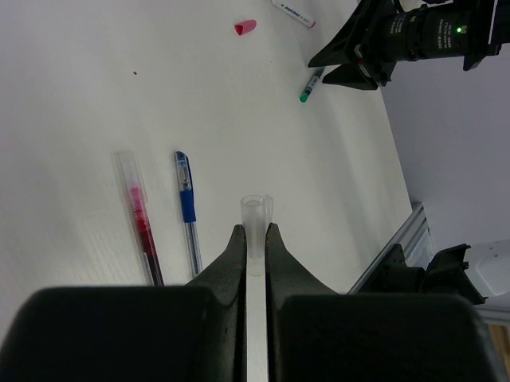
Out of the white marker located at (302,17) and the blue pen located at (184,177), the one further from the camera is the white marker.
